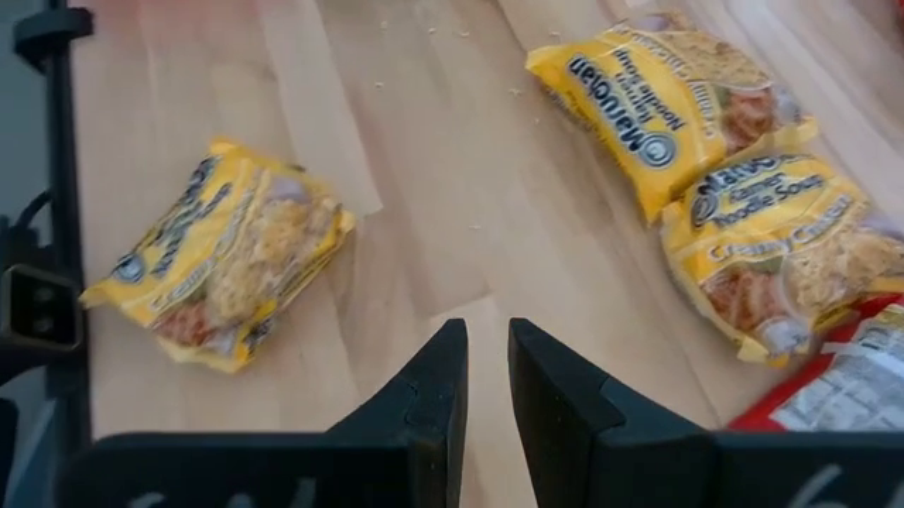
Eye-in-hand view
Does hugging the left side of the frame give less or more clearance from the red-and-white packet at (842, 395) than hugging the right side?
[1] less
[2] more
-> [2]
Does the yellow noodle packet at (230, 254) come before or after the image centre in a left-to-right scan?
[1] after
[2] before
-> [2]
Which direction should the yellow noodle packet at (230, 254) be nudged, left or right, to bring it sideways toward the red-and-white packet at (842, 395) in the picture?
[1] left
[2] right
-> [2]
